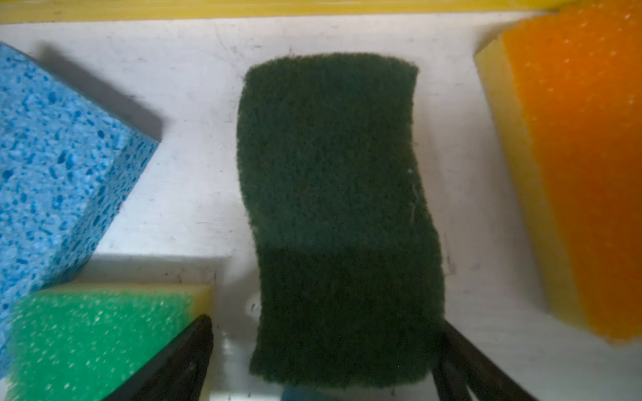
[request] For a person standing opposite the camera and facing it, which side of the orange sponge at 560,70 is the slanted blue sponge at 74,157 on from their point of view, right or left?
[reply] right
[request] If a vertical line is drawn on the image halfway between the dark-green sponge at 346,240 and the bright green sponge at 88,331, is the bright green sponge at 88,331 to its right or left?
[reply] left
[request] With col = 1 - int(2 * x / width), which index would the orange sponge at 560,70 get, column 1 or column 0?
[reply] column 0
[request] Would denying that the dark-green sponge at 346,240 is to the left of the bright green sponge at 88,331 be a mistake?
[reply] no
[request] Working up from the photo's lower edge, would the orange sponge at 560,70 be met sooner than the dark-green sponge at 346,240?
[reply] no
[request] Which side of the photo is the slanted blue sponge at 74,157 not on, left or right?
[reply] right
